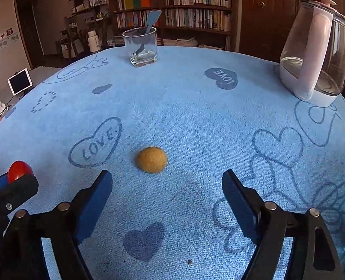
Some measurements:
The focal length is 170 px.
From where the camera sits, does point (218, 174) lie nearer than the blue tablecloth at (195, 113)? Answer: yep
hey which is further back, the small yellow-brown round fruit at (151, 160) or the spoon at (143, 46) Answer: the spoon
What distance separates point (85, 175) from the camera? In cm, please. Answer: around 16.1 cm
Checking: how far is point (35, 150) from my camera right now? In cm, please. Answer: around 17.9 cm
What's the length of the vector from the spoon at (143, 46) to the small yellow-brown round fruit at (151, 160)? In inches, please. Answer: around 10.3 in
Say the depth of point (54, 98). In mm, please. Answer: around 256 mm
